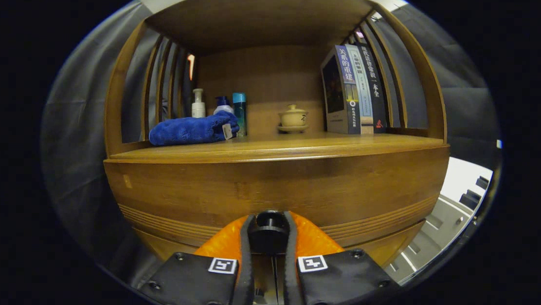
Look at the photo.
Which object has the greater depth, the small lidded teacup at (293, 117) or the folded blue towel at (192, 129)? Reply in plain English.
The small lidded teacup.
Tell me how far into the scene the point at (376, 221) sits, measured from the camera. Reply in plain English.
The point at (376, 221) sits about 14.5 centimetres away.
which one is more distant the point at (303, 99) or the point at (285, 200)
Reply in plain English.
The point at (303, 99) is further away.
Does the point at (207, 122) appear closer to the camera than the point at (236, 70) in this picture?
Yep.
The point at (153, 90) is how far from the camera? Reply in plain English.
29.7 centimetres or so.
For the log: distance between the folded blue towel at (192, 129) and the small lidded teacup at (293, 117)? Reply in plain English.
I get 27.0 centimetres.
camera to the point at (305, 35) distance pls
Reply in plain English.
Estimated at 41.2 centimetres.
